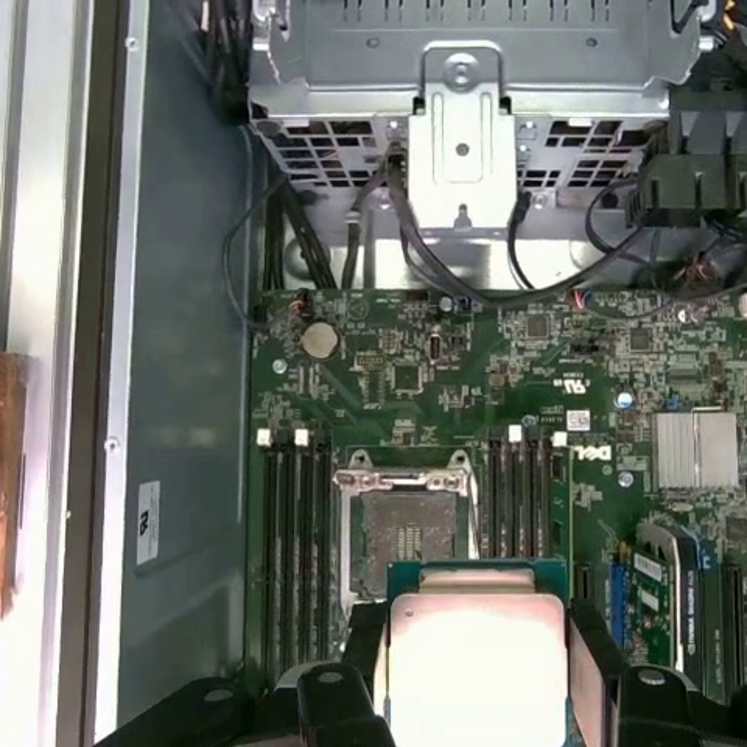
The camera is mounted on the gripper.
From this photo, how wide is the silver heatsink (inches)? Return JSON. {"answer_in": 1.9}
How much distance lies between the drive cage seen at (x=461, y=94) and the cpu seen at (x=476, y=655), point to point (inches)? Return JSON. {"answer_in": 9.3}
